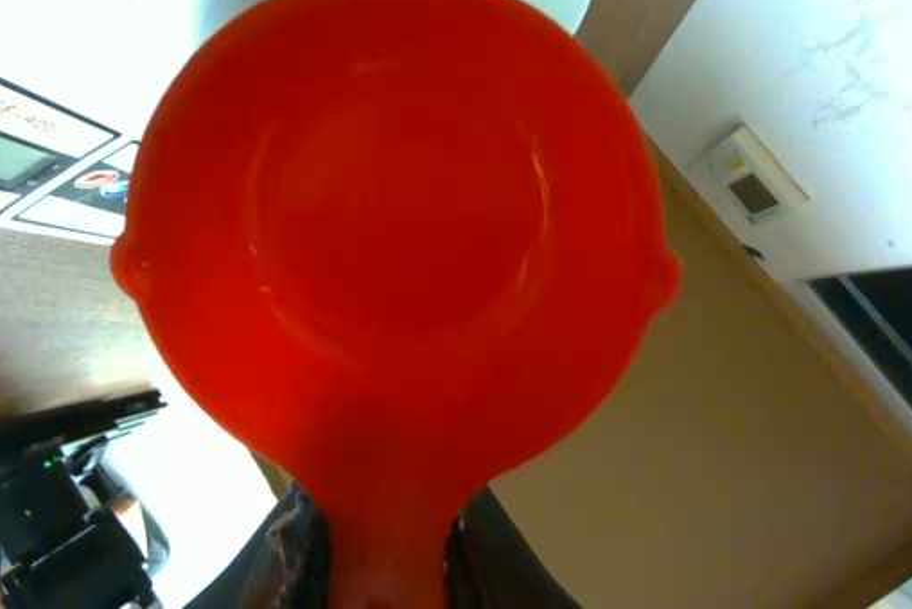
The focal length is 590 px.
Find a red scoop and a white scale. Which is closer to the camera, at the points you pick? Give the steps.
Red scoop: pixel (397, 268), depth ≈ 9.0 cm
White scale: pixel (2, 61), depth ≈ 14.2 cm
Compare the depths: 9.0 < 14.2
Closer to the camera: red scoop
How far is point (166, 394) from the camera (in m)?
0.66
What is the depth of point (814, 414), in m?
0.92
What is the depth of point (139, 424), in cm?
61.0
